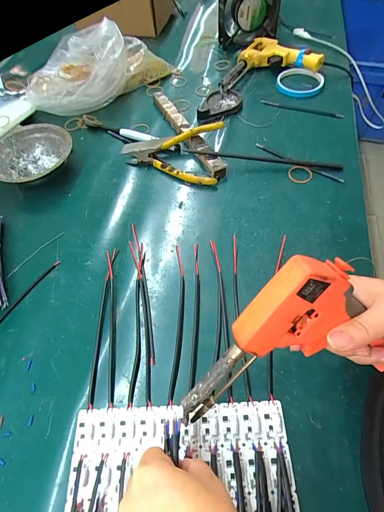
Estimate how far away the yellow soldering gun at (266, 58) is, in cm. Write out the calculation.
Edge pixels: (221, 81), (324, 58)
True size across the view ~ 20.9 cm
Size in pixels = sqrt((324 - 221)**2 + (81 - 58)**2) = 106 px
Focal length ~ 300 px
Depth = focal length * true size / size in pixels = 300 * 20.9 / 106 = 59.2 cm
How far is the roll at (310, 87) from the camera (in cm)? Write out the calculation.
Edge pixels: (276, 80), (324, 85)
True size across the view ~ 9.1 cm
Size in pixels = sqrt((324 - 276)**2 + (85 - 80)**2) = 48 px
Depth = focal length * true size / size in pixels = 300 * 9.1 / 48 = 56.9 cm
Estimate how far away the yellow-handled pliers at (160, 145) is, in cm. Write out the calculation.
Edge pixels: (121, 150), (224, 127)
True size across the view ~ 16.4 cm
Size in pixels = sqrt((224 - 121)**2 + (150 - 127)**2) = 106 px
Depth = focal length * true size / size in pixels = 300 * 16.4 / 106 = 46.4 cm
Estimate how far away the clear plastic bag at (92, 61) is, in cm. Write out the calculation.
Edge pixels: (27, 100), (144, 43)
True size across the view ~ 23.1 cm
Size in pixels = sqrt((144 - 27)**2 + (100 - 43)**2) = 130 px
Depth = focal length * true size / size in pixels = 300 * 23.1 / 130 = 53.3 cm
